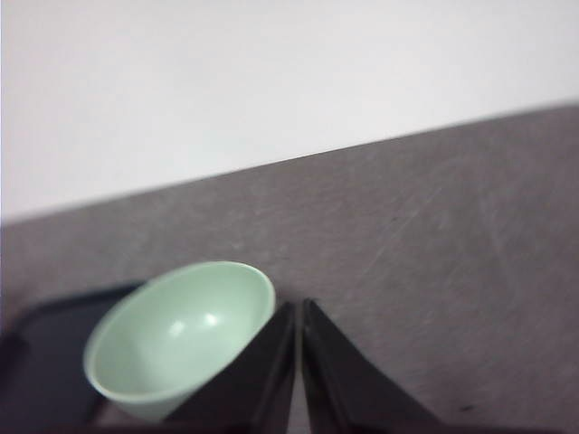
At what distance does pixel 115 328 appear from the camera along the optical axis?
0.311m

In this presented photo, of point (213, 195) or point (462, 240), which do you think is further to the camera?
point (213, 195)

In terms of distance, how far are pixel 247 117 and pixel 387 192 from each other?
304 mm

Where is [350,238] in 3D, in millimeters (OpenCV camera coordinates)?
(58, 24, 442)

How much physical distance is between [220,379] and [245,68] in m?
0.651

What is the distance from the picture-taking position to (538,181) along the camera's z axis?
47.4 cm

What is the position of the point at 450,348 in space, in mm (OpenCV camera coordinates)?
(107, 93, 288)

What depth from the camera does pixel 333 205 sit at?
1.708 feet

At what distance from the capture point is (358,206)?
0.504m

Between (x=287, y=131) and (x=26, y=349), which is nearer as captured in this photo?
(x=26, y=349)

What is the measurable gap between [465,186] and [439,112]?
0.816 feet

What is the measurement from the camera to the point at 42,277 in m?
0.502

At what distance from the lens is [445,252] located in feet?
1.270

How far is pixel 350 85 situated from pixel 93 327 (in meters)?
0.518

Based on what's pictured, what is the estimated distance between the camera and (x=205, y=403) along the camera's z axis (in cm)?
7.2

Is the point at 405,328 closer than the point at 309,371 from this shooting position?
No

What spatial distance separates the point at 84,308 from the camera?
0.416 metres

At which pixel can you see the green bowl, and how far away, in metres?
(181,335), 0.338 metres
